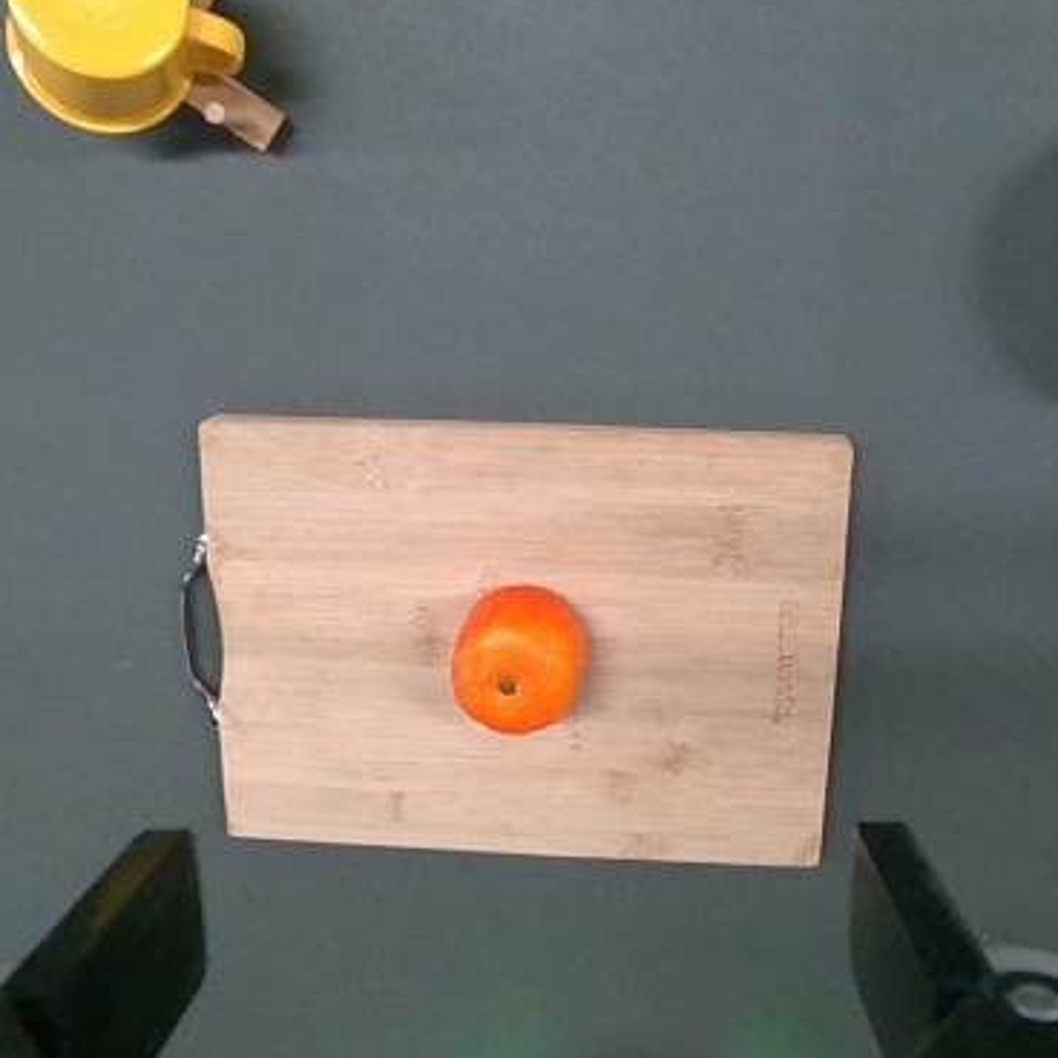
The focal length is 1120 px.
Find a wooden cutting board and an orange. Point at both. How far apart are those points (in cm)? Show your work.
Wooden cutting board: pixel (697, 544), depth ≈ 56.5 cm
Orange: pixel (518, 654), depth ≈ 52.7 cm
Offset in the image plane ≈ 10.0 cm
Depth offset = 56.5 − 52.7 = 3.8 cm
Straight-line distance = √(offset in the image plane² + depth offset²) = √(10.0² + 3.8²) = 10.7 cm
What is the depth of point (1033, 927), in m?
0.61
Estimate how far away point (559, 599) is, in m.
0.57
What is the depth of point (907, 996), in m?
0.12
